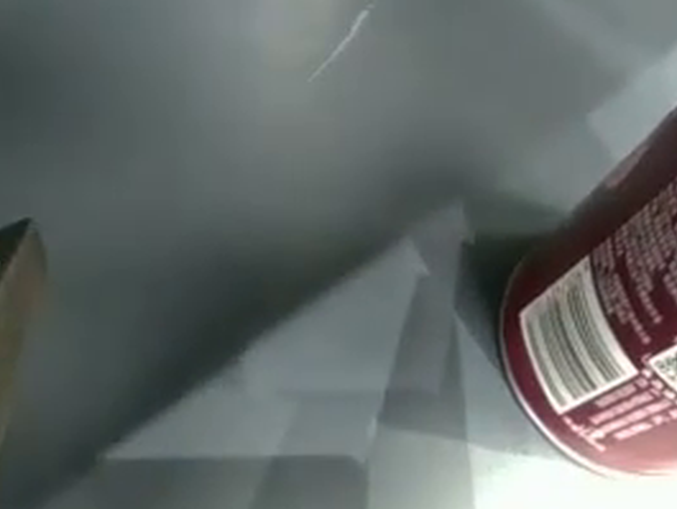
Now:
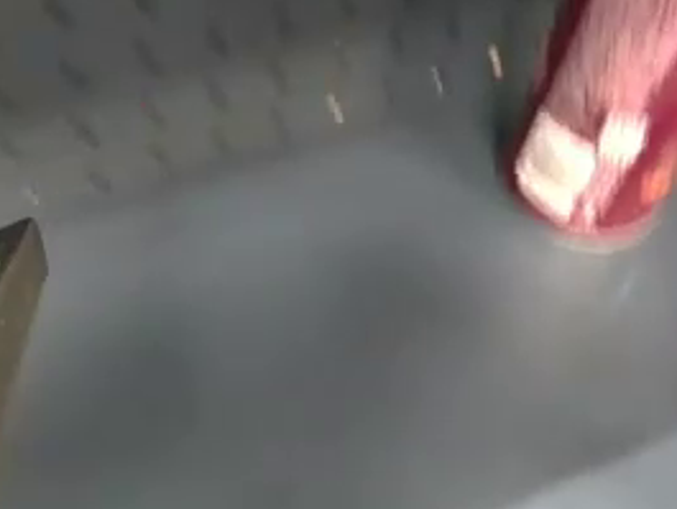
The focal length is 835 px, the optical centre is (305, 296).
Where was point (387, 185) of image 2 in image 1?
out of view
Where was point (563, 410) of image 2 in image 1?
[277, 220]
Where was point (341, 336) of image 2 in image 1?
out of view
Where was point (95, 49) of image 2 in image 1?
out of view
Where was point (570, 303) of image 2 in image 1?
[276, 68]
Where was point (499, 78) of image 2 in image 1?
out of view
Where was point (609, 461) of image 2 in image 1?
[346, 280]
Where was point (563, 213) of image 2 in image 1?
out of view
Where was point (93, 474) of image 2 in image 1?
out of view
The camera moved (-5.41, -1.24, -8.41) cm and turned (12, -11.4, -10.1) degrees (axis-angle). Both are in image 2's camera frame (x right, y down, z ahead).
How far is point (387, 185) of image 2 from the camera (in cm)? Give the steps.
Same point in image 1: out of view, so can't triangulate
Depth ≈ 32.4 cm
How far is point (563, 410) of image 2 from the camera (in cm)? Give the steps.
Same point in image 1: (277, 220)
Lens distortion: small
Corrected for the turn = (277, 220) rotated by (-12, 11.4, 10.1) degrees = (443, 407)
Disparity in x = 443 - 563 = -120 px
Pixels from centre = 443 - 305 = 138 px
Depth = (focal length × move right - pixels from centre × move ahead) / disparity = (835 × (-5.41) - 138 × (-8.41)) / (-120) = (-4517.35 - (-1160.58)) / (-120) = -3356.77 / (-120) = 28.0 cm
